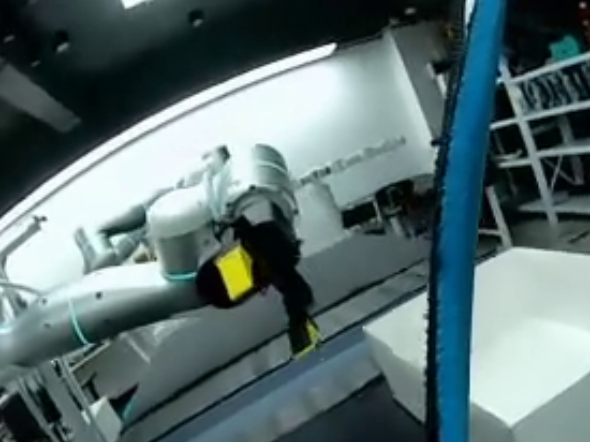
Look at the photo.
Can you tell how far the spot at x=453, y=207 is from the camera?
[A] 3.2 inches [B] 4.6 inches [C] 2.3 inches
[A] 3.2 inches
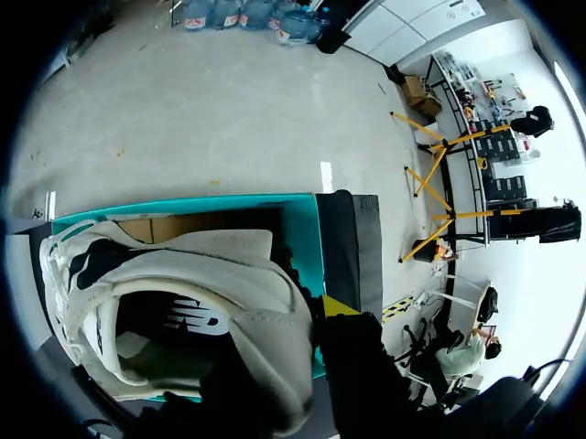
Can you tell how far the spot at x=270, y=229 is from the camera?
[A] 27.4 inches [B] 4.0 inches [C] 7.6 inches [D] 14.5 inches
[D] 14.5 inches
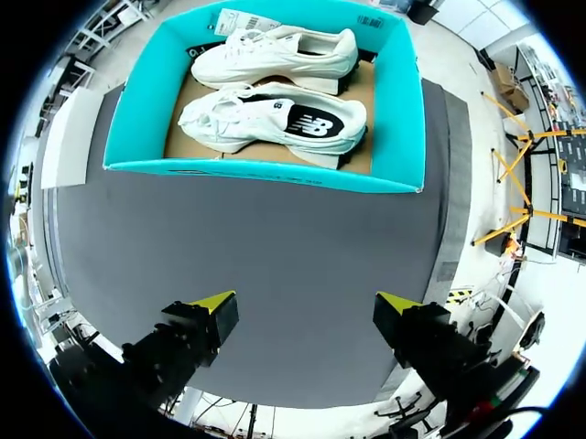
Can you tell how far the spot at x=163, y=234 is from the camera?
[A] 2.9 inches [B] 6.0 inches [C] 12.4 inches
[C] 12.4 inches
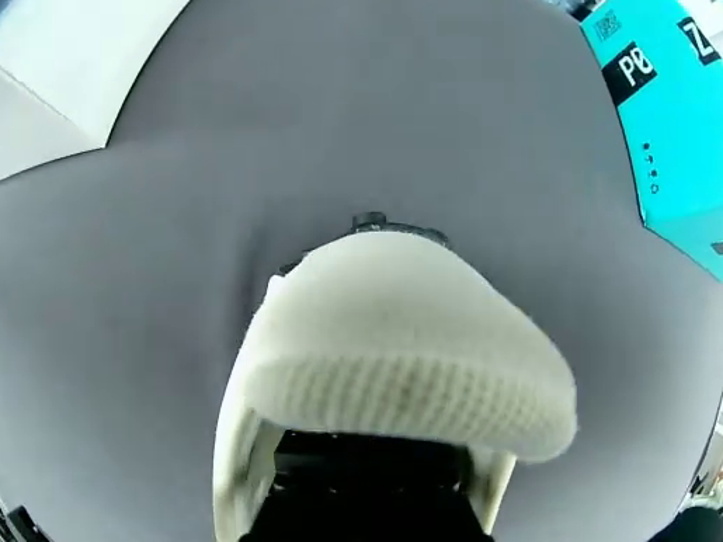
Can you tell how far the spot at x=562, y=145 is from the camera?
[A] 6.3 inches [B] 2.3 inches [C] 3.8 inches [D] 1.4 inches
[A] 6.3 inches
